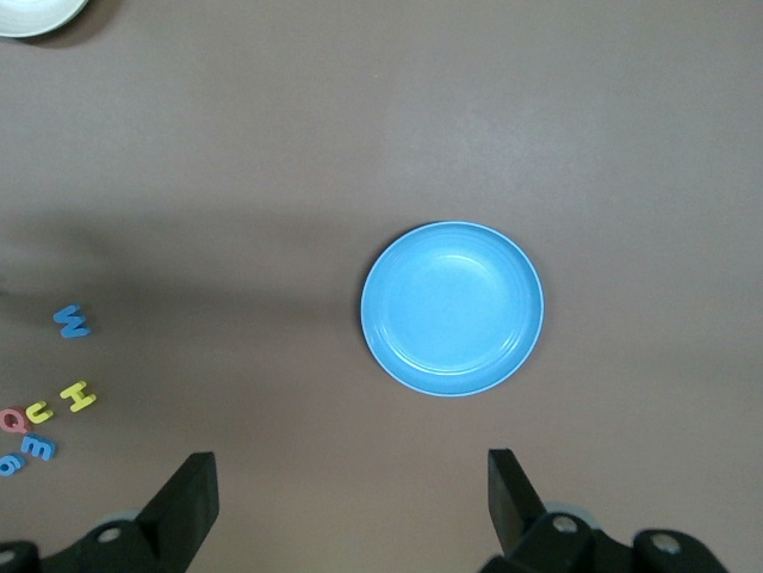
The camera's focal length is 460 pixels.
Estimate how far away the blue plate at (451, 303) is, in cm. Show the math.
True size ≈ 19.6 cm
Edges: (361, 309), (543, 309)
Size in pixels = 543 − 361 = 182 px
Depth = focal length × true size / size in pixels = 460 × 19.6 / 182 = 49.5 cm
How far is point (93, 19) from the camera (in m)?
0.47
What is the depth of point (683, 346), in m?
0.52
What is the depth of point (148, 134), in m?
0.49
